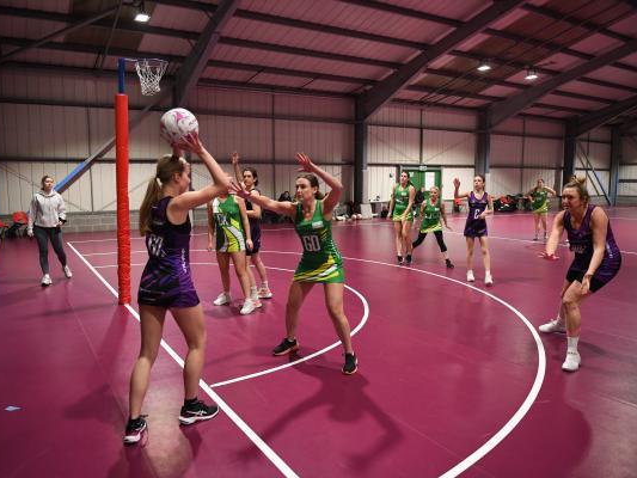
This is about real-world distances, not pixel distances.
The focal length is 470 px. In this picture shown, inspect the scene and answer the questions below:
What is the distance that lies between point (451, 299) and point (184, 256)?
18.5 ft

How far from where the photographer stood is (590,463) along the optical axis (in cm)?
339

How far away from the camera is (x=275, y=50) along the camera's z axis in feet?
60.6

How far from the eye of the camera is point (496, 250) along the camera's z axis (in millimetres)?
13733

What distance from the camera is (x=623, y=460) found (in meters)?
3.42

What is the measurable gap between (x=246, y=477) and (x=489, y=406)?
2250 millimetres

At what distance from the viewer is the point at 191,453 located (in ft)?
11.3

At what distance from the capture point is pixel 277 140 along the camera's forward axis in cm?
2295

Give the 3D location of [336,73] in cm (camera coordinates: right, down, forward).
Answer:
(81, -756, 2151)

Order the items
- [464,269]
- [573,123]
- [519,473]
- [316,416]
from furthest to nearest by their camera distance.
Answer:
[573,123] → [464,269] → [316,416] → [519,473]

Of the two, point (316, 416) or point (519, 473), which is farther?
point (316, 416)

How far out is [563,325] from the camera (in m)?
6.31

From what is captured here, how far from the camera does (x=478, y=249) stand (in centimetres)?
1364

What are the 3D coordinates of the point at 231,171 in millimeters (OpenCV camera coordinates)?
(-3936, -3042, 21122)

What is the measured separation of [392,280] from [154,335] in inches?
261

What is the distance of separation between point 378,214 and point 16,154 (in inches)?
676

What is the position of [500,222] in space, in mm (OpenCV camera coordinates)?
(8620, -767, 22553)

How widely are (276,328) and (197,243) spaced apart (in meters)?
9.82

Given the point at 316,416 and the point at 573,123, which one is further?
the point at 573,123

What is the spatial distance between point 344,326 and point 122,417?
7.28 feet

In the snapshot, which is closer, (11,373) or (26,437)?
(26,437)

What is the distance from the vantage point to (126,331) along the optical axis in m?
6.28

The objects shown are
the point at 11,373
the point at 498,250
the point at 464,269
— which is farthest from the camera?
the point at 498,250
